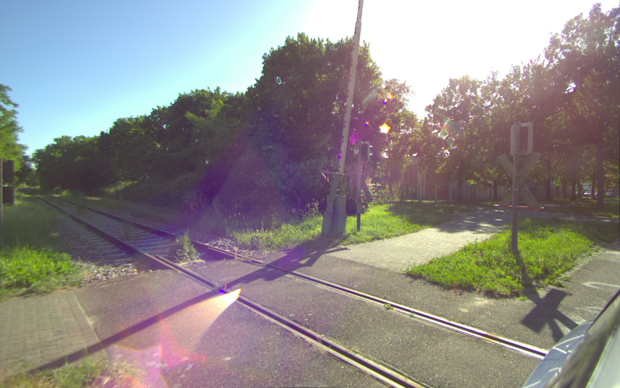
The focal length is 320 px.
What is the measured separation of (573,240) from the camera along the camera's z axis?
346 inches

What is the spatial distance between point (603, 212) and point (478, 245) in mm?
18799

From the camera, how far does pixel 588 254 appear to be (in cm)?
747

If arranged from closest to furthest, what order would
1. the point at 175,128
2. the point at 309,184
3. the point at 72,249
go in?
1. the point at 72,249
2. the point at 309,184
3. the point at 175,128

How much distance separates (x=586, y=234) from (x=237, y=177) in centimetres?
1470

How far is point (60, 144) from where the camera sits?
69.4m

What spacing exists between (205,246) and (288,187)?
23.3 ft

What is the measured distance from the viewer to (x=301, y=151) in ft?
78.9

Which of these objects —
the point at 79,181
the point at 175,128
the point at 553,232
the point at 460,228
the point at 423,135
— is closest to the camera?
the point at 553,232

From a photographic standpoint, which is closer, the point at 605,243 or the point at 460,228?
the point at 605,243

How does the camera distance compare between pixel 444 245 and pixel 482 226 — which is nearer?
pixel 444 245

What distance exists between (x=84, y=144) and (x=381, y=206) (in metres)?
75.1

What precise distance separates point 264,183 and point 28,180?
58.7 metres

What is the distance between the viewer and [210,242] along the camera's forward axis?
948cm

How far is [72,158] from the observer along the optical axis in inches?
2746

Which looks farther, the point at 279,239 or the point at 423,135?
the point at 423,135

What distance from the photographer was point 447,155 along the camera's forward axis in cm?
3422

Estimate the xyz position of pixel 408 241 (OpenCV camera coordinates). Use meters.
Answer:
(2.90, 1.38, 9.10)

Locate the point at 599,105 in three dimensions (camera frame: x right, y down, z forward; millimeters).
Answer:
(18537, -5113, 20205)

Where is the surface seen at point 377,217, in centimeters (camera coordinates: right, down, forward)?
(317, 116, 1424)

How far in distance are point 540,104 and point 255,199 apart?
80.6 ft

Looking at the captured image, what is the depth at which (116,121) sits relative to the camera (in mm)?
64094

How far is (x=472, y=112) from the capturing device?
29.8 metres
